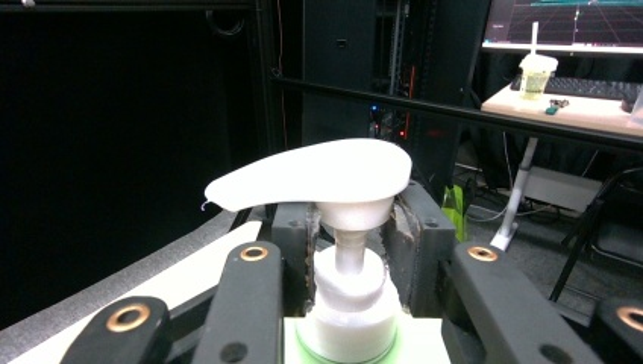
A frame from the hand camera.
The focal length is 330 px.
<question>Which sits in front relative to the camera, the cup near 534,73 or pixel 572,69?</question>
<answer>The nearer one is the cup near 534,73.</answer>
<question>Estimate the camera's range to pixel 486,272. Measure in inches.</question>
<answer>It's roughly 2.5 inches from the lens.</answer>
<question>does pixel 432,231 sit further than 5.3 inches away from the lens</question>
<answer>No.</answer>
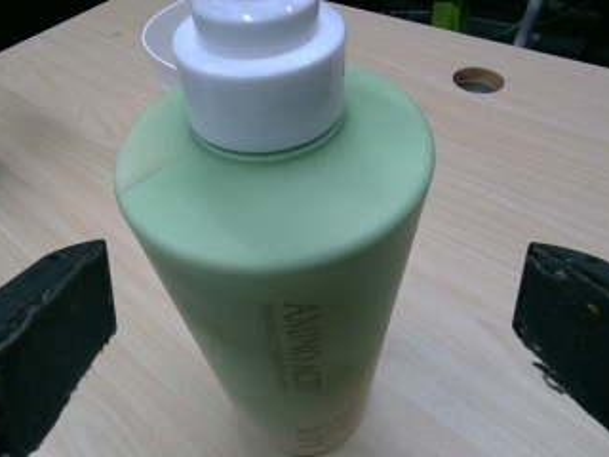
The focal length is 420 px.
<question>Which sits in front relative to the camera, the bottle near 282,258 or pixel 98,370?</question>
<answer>The nearer one is the bottle near 282,258.</answer>
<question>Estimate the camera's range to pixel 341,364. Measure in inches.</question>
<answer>It's roughly 5.0 inches from the lens.</answer>
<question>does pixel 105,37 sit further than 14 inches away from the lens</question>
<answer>Yes.</answer>
